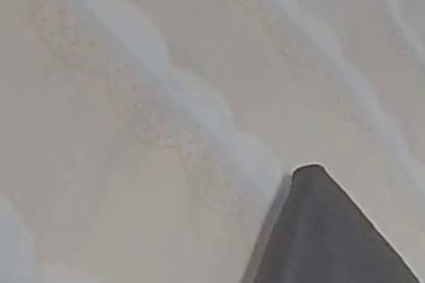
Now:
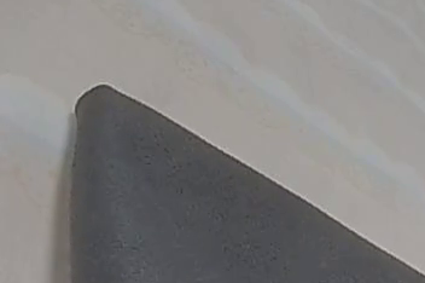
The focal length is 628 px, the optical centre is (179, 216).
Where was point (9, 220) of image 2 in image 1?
[230, 251]
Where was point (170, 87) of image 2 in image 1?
[352, 168]
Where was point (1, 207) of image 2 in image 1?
[228, 240]
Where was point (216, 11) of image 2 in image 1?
[399, 104]
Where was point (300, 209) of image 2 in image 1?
out of view
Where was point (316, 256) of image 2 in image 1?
out of view
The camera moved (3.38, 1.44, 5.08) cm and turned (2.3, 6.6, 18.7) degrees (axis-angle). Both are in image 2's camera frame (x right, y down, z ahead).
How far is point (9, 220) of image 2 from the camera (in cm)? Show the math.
In image 1: (230, 251)
Lens distortion: small
With the camera's turn undone = (230, 251) rotated by (-2.3, -6.6, -18.7) degrees = (171, 269)
Parallax in x = 171 - 9 = 162 px
Pixels from centre = 171 - 179 = -8 px
Depth = (focal length * move right - pixels from centre * move ahead) / parallax = (628 * 3.38 - (-8) * 5.08) / 162 = (2122.64 - (-40.64)) / 162 = 2163.28 / 162 = 13.4 cm
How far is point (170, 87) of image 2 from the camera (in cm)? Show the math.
In image 1: (352, 168)
Lens distortion: small
With the camera's turn undone = (352, 168) rotated by (-2.3, -6.6, -18.7) degrees = (257, 154)
Parallax in x = 257 - 170 = 87 px
Pixels from centre = 257 - 179 = 78 px
Depth = (focal length * move right - pixels from centre * move ahead) / parallax = (628 * 3.38 - 78 * 5.08) / 87 = (2122.64 - 396.24) / 87 = 1726.4 / 87 = 19.8 cm
